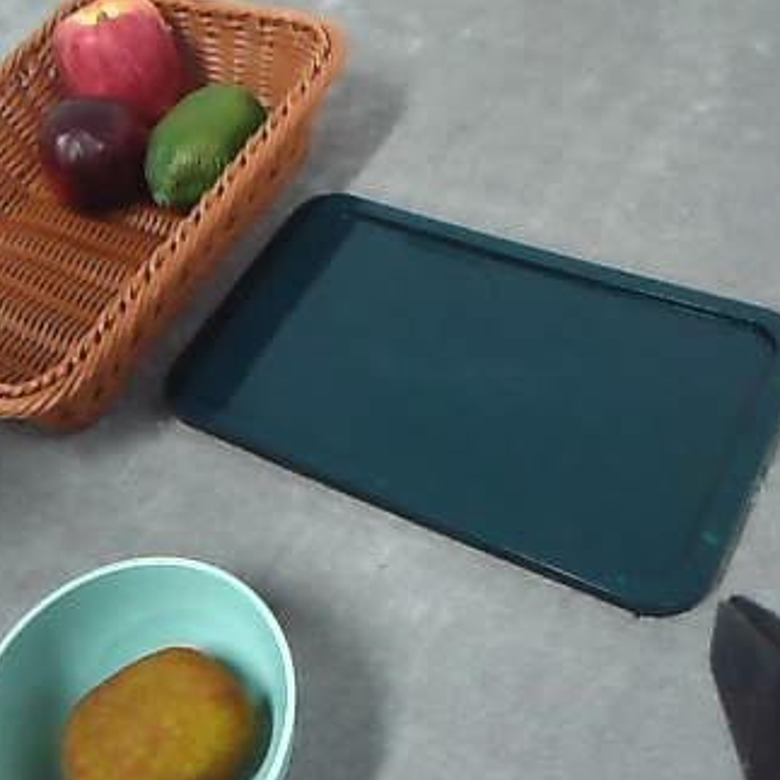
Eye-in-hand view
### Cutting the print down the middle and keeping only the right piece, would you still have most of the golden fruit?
no

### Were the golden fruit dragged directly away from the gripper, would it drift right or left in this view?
left

